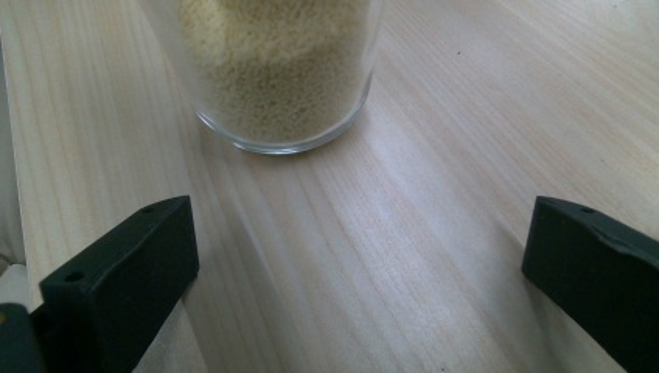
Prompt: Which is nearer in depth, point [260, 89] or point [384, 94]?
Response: Point [260, 89]

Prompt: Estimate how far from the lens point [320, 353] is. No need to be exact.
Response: 12 centimeters

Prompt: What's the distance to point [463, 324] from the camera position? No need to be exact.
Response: 12 centimeters

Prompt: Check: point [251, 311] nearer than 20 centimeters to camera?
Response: Yes

